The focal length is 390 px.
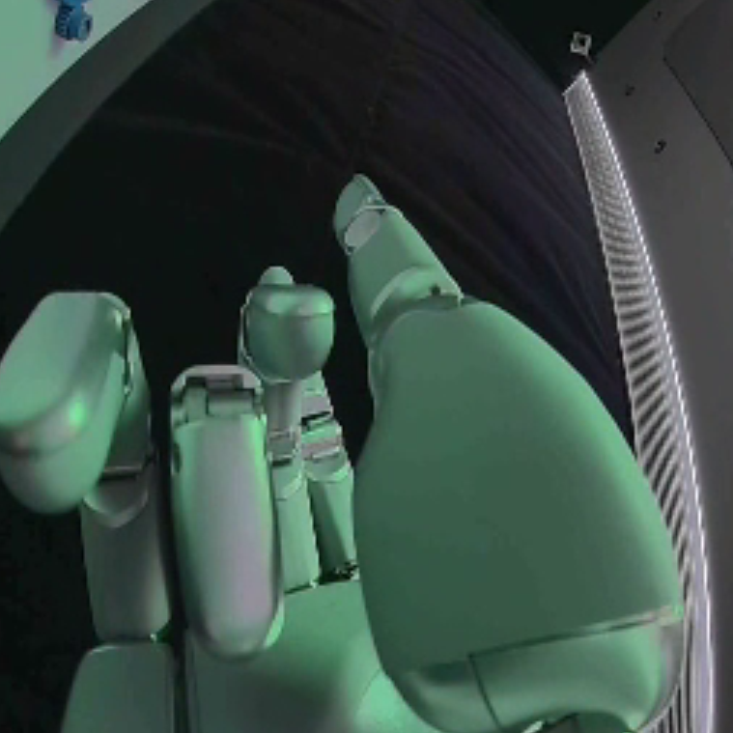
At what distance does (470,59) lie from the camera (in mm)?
1642

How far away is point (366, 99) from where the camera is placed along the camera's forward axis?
1112 mm

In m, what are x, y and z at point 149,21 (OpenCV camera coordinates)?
(-0.217, -0.269, 0.291)

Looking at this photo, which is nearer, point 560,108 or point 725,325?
point 725,325

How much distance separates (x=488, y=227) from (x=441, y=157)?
0.245 meters

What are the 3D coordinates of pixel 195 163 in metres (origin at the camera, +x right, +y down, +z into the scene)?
(-0.376, -0.351, 0.761)

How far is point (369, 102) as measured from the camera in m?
1.115

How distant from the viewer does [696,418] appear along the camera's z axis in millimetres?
1135

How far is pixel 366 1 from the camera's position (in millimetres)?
1319

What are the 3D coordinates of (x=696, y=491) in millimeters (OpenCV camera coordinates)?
(1132, 356, 1028)

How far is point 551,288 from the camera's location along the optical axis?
4.417 feet

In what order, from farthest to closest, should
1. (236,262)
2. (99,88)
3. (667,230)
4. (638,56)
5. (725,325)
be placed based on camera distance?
(638,56) → (667,230) → (725,325) → (236,262) → (99,88)

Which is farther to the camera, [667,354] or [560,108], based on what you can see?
[560,108]

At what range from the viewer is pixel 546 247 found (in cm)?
141.1

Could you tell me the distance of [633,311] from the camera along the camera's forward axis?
1.497m

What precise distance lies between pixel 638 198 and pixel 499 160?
3.073 feet

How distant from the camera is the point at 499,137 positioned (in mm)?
1502

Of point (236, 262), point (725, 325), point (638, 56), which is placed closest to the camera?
point (236, 262)

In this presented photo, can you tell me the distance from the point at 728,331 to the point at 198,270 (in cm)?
174.6

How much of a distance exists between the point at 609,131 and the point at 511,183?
130.2 cm

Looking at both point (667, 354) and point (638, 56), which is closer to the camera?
point (667, 354)

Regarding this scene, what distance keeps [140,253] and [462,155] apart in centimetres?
109.2

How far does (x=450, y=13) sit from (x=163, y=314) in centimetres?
197.0
